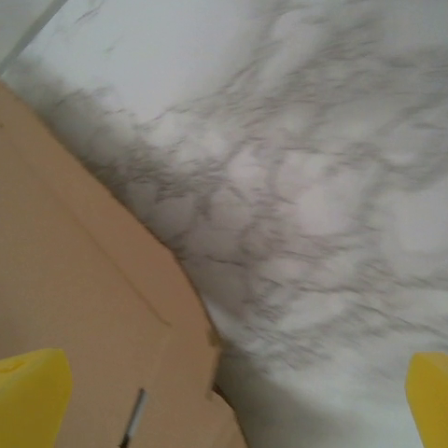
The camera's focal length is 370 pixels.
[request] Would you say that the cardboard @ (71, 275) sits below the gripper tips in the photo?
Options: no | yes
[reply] no
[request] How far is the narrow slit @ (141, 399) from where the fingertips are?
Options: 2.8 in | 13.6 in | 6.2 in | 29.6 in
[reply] 6.2 in
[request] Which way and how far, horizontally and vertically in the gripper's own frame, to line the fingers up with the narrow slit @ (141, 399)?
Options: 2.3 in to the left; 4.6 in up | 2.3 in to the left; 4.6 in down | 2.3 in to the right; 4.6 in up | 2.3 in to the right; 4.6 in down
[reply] 2.3 in to the left; 4.6 in down
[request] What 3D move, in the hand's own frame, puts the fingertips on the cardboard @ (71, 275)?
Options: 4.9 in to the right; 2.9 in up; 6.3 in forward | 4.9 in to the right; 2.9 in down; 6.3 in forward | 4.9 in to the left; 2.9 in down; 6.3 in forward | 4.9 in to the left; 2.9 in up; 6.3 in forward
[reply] 4.9 in to the left; 2.9 in down; 6.3 in forward
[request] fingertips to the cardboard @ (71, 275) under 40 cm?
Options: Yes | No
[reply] Yes
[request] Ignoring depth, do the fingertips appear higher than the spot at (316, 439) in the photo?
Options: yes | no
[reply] yes
